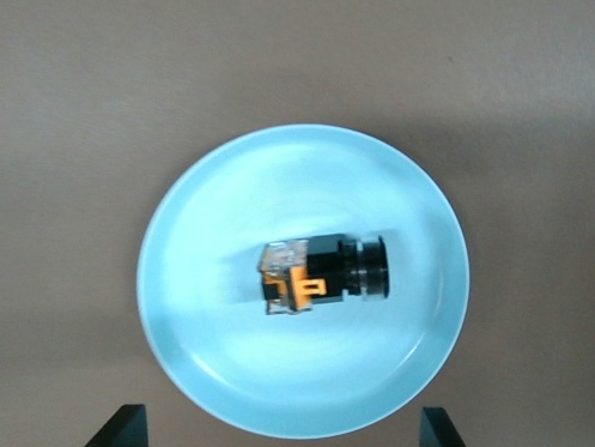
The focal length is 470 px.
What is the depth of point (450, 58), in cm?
25.5
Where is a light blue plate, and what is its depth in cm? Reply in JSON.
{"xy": [323, 372], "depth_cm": 29.3}
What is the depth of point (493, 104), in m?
0.263
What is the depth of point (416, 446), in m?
0.319
